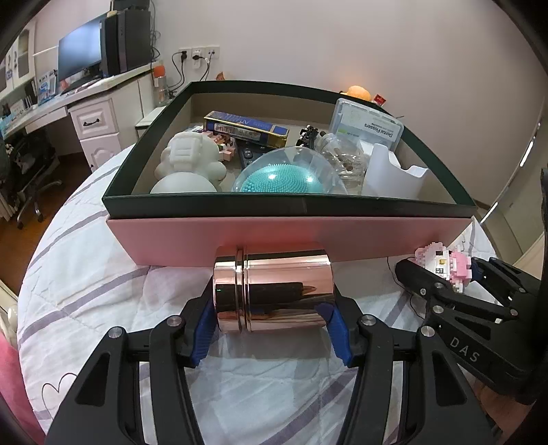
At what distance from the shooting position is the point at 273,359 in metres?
0.096

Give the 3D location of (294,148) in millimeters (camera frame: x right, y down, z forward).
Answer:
(17, -51, 131)

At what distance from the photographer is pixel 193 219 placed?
9.2 centimetres

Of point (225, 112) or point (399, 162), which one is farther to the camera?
point (225, 112)

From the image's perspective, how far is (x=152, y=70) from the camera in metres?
0.822

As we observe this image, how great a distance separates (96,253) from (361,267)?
0.195 metres

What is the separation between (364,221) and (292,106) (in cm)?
23.5

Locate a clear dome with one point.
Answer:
[284, 175]

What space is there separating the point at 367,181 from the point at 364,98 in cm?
110.3

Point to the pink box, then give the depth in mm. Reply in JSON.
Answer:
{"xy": [178, 236], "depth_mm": 99}

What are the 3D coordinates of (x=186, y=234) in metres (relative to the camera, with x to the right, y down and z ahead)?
(-0.041, 0.004, 0.098)

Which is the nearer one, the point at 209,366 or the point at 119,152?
the point at 209,366

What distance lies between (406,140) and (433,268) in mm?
180

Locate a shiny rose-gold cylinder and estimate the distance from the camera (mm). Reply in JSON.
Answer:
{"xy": [274, 288], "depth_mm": 88}

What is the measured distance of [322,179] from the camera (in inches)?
4.97

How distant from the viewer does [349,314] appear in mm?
81

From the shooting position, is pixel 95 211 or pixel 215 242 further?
pixel 95 211

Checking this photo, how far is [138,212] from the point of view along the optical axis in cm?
8.7

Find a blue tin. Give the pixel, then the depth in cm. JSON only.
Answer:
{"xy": [245, 128], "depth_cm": 17.5}

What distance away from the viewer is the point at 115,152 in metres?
0.797

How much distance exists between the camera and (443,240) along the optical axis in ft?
0.463
